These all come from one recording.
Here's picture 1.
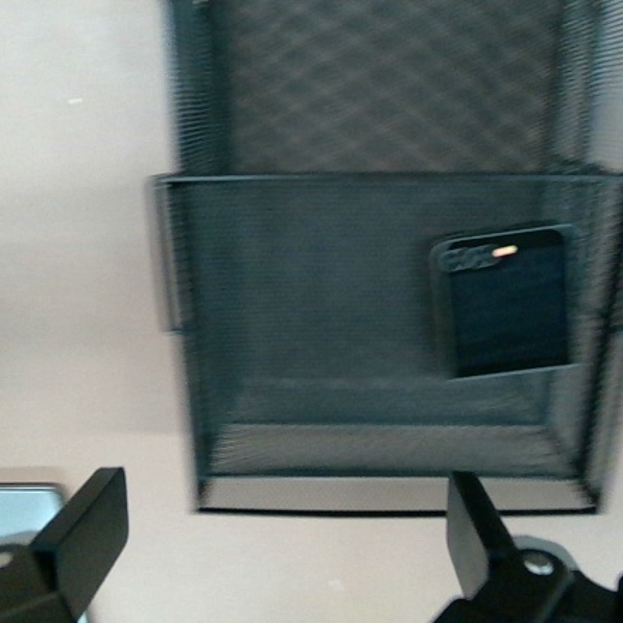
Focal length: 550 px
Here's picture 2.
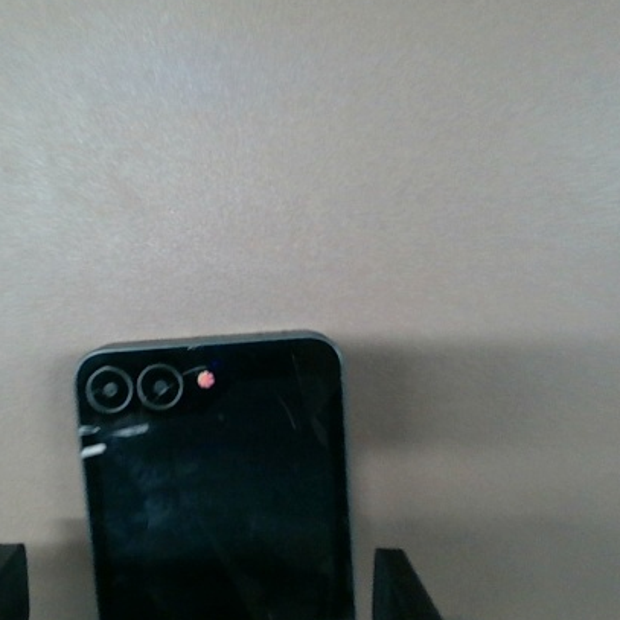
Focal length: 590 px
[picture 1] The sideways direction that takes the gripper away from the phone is left.
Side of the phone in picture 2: left.
